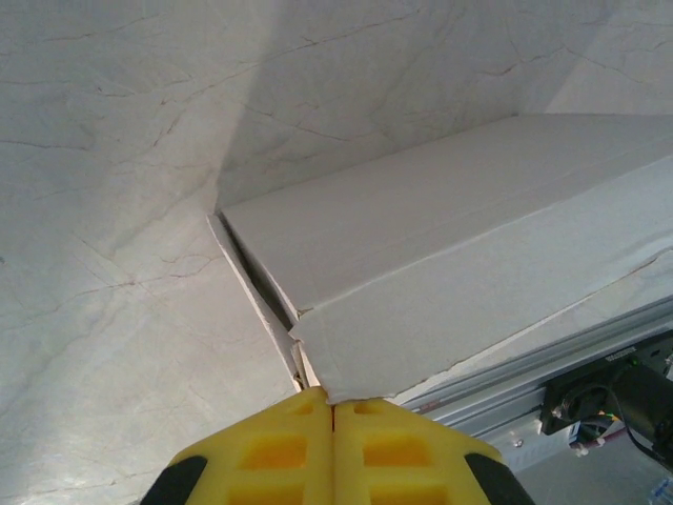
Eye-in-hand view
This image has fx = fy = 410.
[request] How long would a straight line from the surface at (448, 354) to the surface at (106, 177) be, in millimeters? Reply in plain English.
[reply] Straight-line distance, the surface at (448, 354) to the surface at (106, 177): 166 millimetres.
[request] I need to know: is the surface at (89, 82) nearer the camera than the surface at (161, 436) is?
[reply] Yes
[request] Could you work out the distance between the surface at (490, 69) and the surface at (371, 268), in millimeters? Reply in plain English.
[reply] Taking depth into account, the surface at (490, 69) and the surface at (371, 268) are 195 millimetres apart.
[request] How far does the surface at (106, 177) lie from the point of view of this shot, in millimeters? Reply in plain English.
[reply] The surface at (106, 177) appears at a camera distance of 184 millimetres.
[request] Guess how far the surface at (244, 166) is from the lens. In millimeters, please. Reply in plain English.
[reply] Looking through the camera, the surface at (244, 166) is about 207 millimetres away.
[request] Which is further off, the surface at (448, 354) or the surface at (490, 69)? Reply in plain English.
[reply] Ranking the surface at (448, 354) and the surface at (490, 69) by depth, the farther comes out as the surface at (490, 69).
